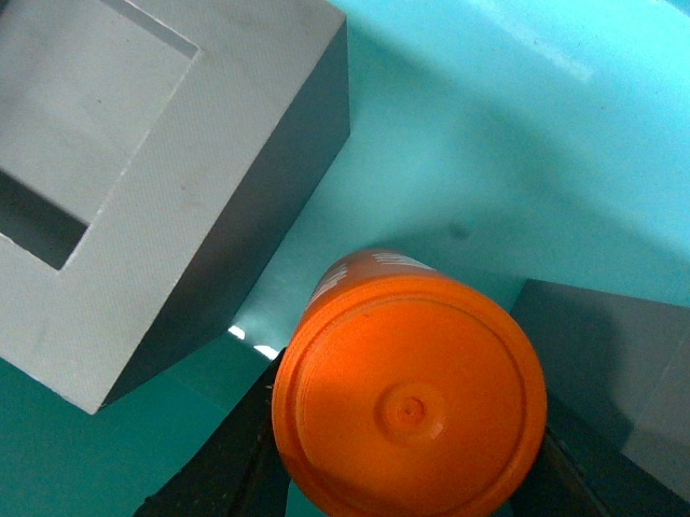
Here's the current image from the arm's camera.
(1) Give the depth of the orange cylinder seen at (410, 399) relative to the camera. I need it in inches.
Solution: 2.8 inches
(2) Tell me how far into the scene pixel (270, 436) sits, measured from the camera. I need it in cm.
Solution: 7.2 centimetres
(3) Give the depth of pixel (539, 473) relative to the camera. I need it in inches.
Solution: 2.9 inches
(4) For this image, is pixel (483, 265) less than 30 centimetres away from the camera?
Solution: Yes
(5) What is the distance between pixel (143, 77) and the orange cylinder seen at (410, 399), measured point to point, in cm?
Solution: 8.4 centimetres
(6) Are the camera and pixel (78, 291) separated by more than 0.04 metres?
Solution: Yes
